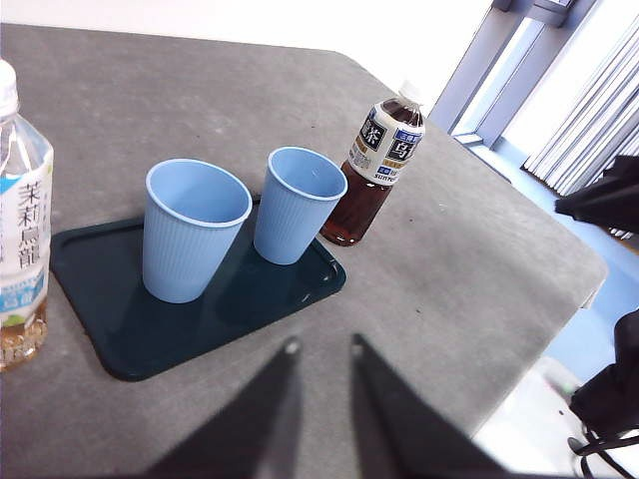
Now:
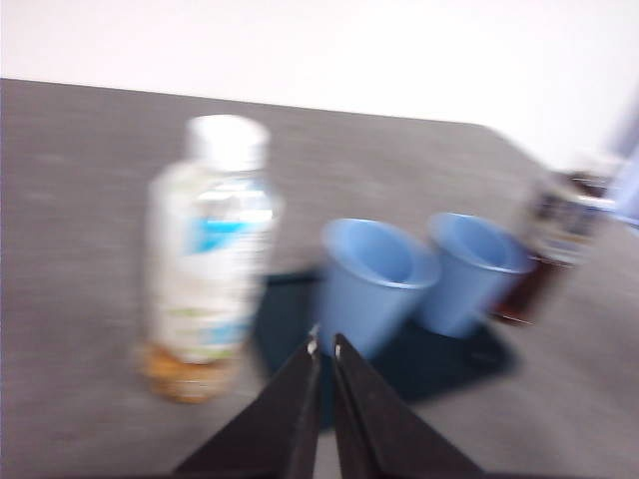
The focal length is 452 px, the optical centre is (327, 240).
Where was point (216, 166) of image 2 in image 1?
out of view
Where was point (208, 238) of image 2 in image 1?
out of view
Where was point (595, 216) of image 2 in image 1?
[406, 140]
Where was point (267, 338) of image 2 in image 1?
[92, 293]
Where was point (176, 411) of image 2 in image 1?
out of view
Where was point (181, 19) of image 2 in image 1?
out of view
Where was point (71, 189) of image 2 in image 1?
out of view
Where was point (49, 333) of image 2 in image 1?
out of view
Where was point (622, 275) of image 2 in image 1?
[450, 191]
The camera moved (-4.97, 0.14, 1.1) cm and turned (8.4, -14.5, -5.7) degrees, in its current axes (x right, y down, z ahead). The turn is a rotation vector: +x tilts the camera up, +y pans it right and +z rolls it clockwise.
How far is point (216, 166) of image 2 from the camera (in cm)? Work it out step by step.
In image 1: out of view, so can't triangulate
Depth ≈ 21.2 cm
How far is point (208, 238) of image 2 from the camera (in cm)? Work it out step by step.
In image 1: out of view, so can't triangulate
Depth ≈ 21.9 cm
